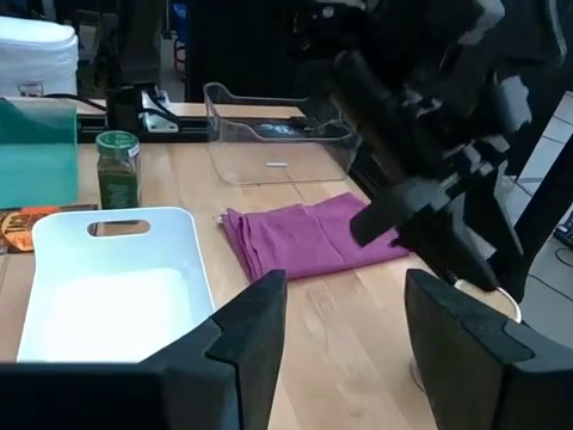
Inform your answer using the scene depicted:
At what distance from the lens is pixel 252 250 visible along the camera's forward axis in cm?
46.3

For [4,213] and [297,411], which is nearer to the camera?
[297,411]

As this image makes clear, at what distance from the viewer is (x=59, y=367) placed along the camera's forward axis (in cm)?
3.7

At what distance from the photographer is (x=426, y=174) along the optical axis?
0.252 meters

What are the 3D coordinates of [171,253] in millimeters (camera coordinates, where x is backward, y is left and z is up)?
(-426, 124, -42)

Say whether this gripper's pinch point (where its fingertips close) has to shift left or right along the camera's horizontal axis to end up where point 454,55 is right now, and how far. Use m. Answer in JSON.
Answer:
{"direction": "right", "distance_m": 0.097}

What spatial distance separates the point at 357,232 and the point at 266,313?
18.3 centimetres

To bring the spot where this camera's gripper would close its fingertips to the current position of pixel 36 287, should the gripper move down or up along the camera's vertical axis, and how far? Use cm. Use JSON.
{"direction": "down", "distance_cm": 4.0}

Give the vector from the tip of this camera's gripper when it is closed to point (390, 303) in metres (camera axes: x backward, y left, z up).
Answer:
(-0.346, -0.109, -0.087)

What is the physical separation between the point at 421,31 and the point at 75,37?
2085mm

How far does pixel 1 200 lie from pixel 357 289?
436 mm

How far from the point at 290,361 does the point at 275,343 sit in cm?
30.5

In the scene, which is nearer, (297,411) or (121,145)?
(297,411)

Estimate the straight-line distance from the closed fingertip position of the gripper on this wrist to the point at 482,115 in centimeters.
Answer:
20.5

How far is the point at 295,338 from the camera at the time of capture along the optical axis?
0.393 m

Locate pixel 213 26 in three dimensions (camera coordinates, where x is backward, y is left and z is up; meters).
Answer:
(-1.370, 0.256, 0.660)

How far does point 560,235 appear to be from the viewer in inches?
91.42

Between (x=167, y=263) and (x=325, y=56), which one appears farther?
(x=167, y=263)

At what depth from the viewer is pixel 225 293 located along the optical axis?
1.404ft

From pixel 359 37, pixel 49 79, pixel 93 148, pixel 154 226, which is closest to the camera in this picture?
pixel 359 37

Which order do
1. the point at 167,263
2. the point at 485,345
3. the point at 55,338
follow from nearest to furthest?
the point at 485,345 → the point at 55,338 → the point at 167,263

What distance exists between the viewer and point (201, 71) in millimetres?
1470

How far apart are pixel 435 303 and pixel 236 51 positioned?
1.484 meters

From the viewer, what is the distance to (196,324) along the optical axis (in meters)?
0.384

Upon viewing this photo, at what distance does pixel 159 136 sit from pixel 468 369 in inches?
26.66

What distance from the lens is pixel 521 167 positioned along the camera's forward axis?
2851 mm

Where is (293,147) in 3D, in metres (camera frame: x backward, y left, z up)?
(-0.620, -0.011, 0.107)
